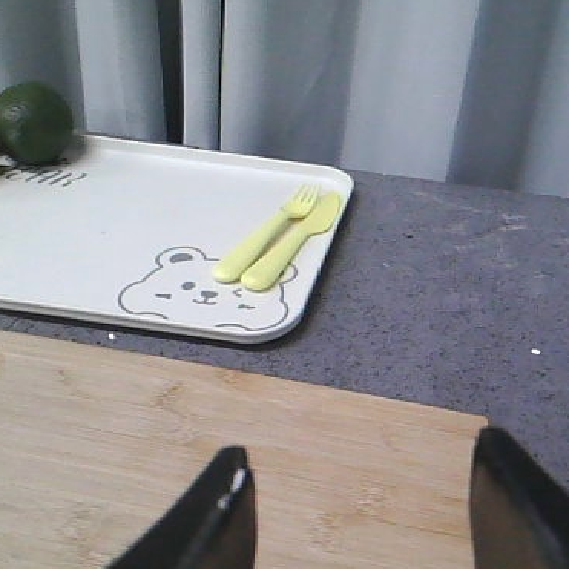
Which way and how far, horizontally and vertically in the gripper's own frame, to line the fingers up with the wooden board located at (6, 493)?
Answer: left 163 mm; down 139 mm
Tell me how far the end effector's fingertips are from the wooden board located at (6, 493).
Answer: roughly 288 mm
